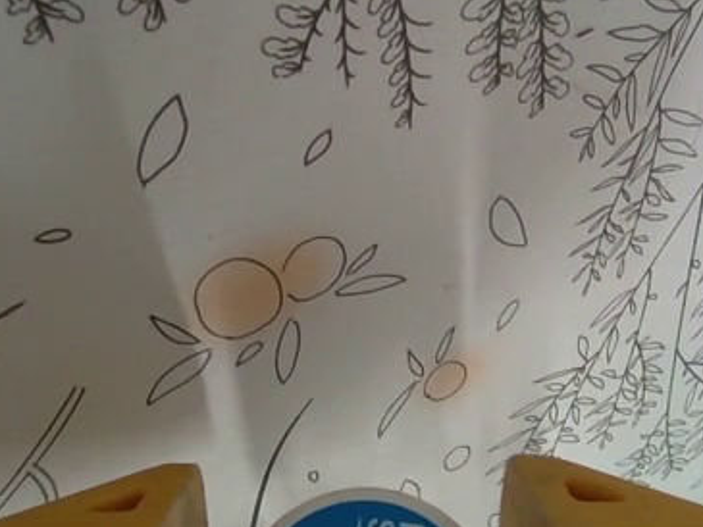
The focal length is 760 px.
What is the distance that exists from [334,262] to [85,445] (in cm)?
3.9

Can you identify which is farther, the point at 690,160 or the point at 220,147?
the point at 690,160

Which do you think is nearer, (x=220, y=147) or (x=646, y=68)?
(x=220, y=147)

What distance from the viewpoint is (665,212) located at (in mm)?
120

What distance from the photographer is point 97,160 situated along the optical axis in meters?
0.074

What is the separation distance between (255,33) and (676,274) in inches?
3.63

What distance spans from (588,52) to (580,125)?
0.011 m

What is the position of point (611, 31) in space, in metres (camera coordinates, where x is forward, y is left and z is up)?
(0.092, -0.032, 0.029)

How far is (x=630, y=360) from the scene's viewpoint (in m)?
0.144

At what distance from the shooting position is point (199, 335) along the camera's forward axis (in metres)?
0.094

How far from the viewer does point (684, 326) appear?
0.476ft

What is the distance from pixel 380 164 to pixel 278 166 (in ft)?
0.043

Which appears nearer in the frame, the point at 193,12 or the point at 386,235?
the point at 193,12

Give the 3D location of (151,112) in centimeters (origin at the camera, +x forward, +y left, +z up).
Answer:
(7.3, 2.0, 1.5)

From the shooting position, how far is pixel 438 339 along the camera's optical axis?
11.4 cm

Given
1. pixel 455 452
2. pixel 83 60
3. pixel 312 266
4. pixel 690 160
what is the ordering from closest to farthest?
pixel 83 60, pixel 312 266, pixel 690 160, pixel 455 452

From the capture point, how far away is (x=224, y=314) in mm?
93

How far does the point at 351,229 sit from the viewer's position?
9.4cm

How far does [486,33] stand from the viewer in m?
0.084

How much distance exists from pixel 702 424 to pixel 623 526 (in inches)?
4.58

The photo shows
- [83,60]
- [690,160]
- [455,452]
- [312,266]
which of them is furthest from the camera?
[455,452]

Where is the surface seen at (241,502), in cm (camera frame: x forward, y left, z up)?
(11.8, 1.7, -3.6)

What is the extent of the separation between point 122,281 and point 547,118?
0.056 m
